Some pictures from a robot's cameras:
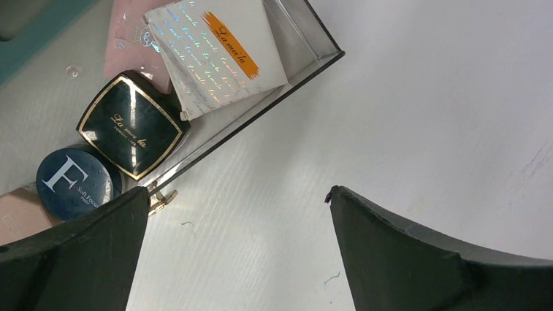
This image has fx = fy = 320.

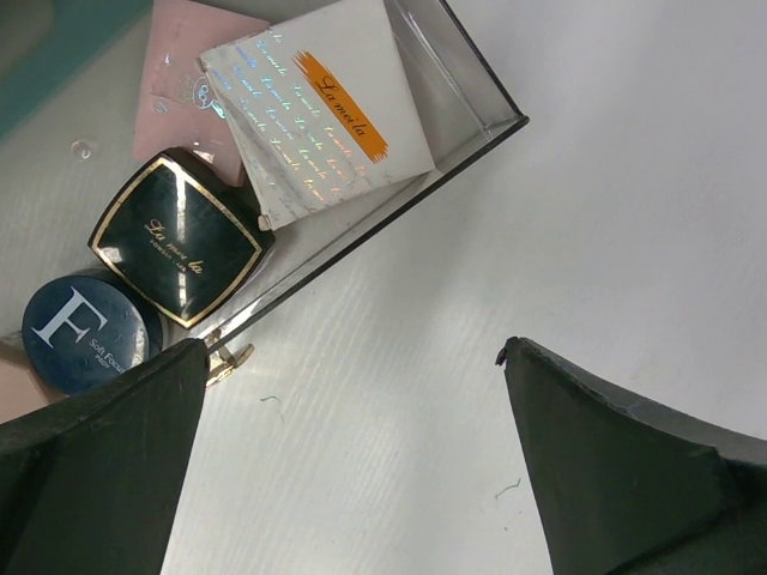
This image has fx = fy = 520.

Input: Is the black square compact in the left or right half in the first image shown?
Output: Left
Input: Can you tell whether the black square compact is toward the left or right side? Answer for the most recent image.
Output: Left
